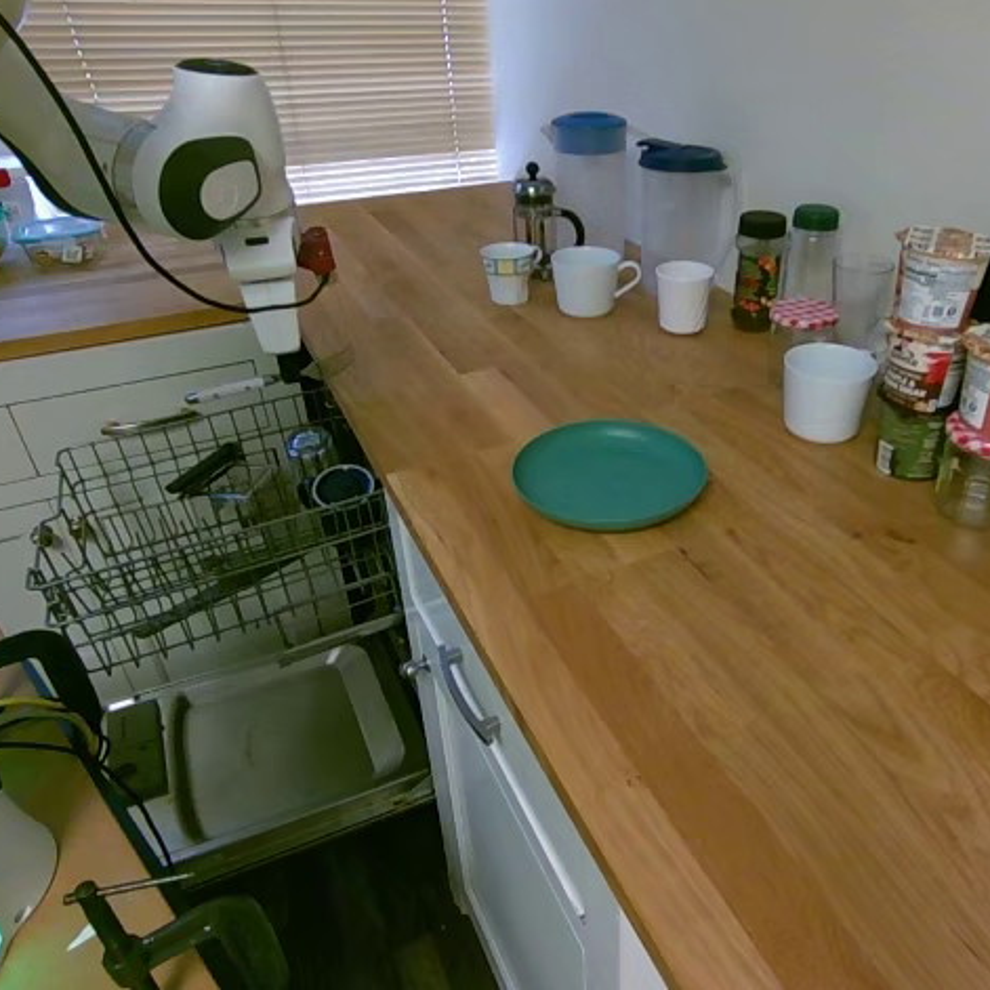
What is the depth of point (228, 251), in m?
0.793
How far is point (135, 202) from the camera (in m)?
0.699
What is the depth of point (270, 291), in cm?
80.7
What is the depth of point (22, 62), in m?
0.648
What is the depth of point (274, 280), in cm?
81.1
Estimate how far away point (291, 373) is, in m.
0.963
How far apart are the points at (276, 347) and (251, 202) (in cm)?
14.6
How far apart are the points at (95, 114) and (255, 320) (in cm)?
21.2
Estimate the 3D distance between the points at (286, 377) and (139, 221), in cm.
27.1
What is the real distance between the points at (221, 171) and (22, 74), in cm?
15.3
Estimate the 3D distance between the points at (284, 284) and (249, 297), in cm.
3.6
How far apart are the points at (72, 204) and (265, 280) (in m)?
0.168
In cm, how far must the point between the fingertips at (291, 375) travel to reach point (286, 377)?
1.1
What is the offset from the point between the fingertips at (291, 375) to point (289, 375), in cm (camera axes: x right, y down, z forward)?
0.2, 0.2, -1.1
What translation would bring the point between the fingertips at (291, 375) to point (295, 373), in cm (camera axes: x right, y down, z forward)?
0.9, -0.1, -1.0
